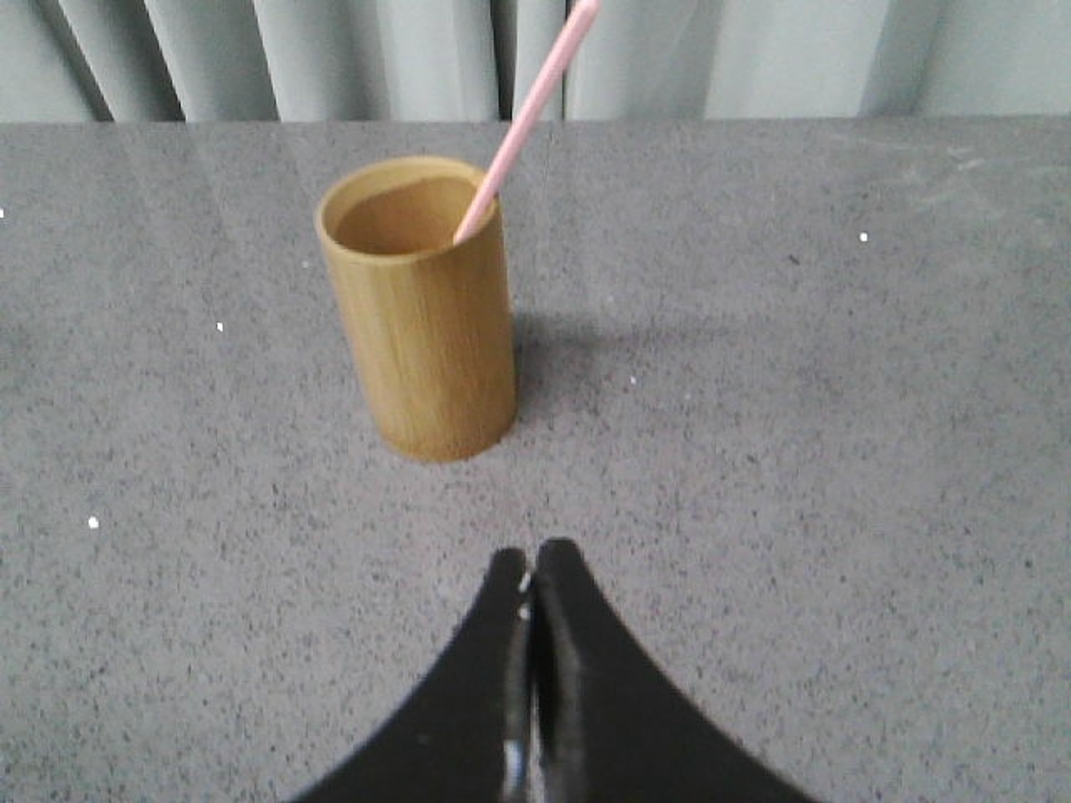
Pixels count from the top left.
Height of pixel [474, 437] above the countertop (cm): 1.6
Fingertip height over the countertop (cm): 22.1
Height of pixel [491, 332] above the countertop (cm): 7.6
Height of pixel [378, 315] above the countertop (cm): 10.2
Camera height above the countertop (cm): 32.6
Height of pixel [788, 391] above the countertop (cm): 0.0
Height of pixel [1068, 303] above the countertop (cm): 0.0
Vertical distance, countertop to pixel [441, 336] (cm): 8.8
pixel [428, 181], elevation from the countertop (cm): 12.2
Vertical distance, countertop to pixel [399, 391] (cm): 5.4
